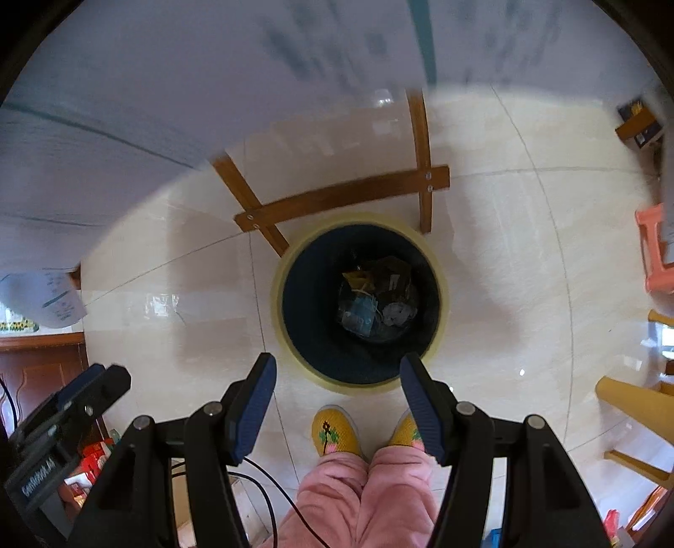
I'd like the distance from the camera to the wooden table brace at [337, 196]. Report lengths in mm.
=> 424 millimetres
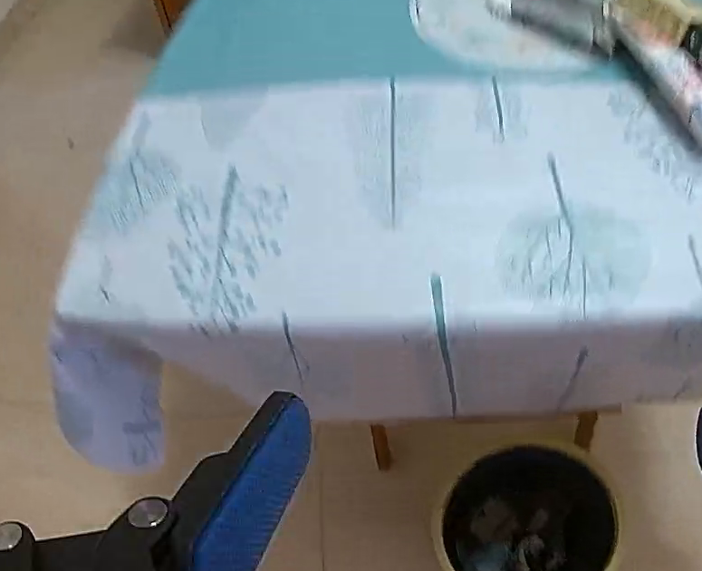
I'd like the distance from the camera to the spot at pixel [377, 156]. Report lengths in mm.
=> 381 millimetres
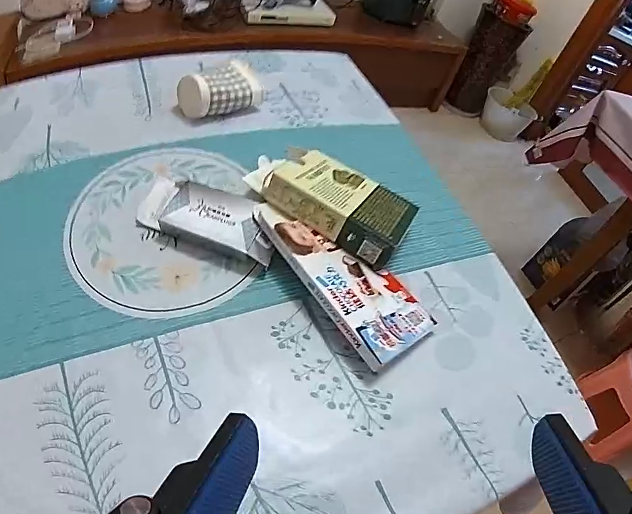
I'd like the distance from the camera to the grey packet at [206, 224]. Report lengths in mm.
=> 368 millimetres
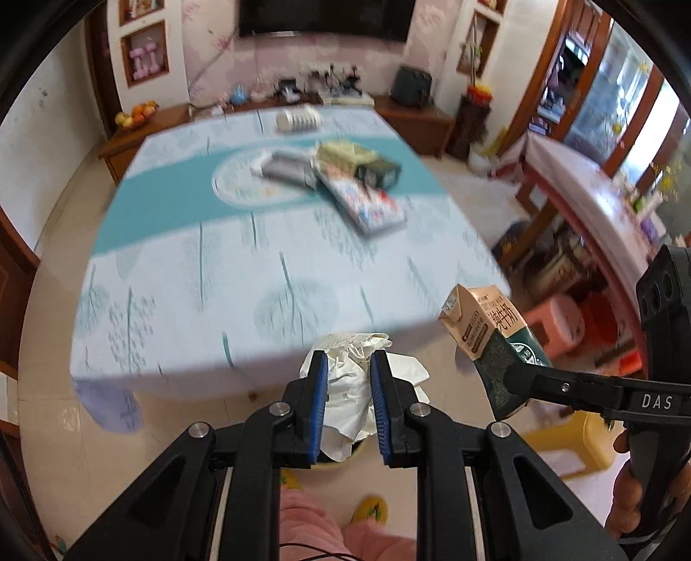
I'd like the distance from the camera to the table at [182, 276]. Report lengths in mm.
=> 301 millimetres
